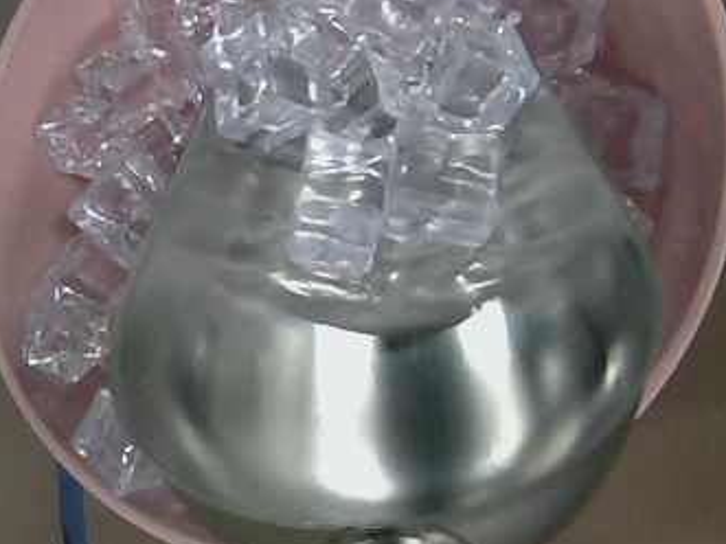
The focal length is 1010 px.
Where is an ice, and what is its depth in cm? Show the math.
Location: (71, 306)
Opposite edges: (58, 376), (88, 241)
Size in the image = √((88 − 58)² + (376 − 241)²) = 138 px
Real size ≈ 4.2 cm
Distance = focal length × real size ÷ size in the image = 1010 × 4.2 ÷ 138 = 30.7 cm
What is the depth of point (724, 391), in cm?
29.5
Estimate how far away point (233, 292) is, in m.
0.17
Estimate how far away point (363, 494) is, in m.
0.15
